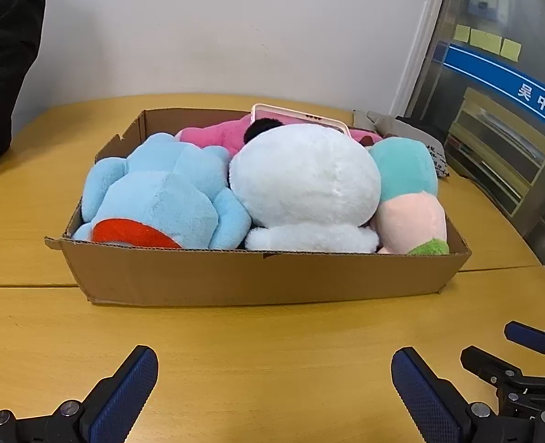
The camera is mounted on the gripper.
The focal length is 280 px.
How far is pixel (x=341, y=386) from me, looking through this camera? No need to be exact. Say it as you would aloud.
Twenty-two centimetres
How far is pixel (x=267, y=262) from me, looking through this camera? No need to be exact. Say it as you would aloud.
Twenty-three centimetres
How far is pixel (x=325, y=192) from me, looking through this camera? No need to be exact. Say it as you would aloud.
Twenty-six centimetres
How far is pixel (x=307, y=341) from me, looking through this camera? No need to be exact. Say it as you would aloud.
Twenty-six centimetres
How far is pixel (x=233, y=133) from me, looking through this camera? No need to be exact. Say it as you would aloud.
Thirty-nine centimetres
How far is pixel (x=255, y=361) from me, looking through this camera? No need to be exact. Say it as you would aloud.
Twenty-three centimetres
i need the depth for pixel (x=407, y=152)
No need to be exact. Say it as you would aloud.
Thirty-two centimetres
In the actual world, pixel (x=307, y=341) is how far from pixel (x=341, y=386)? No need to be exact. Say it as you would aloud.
Six centimetres
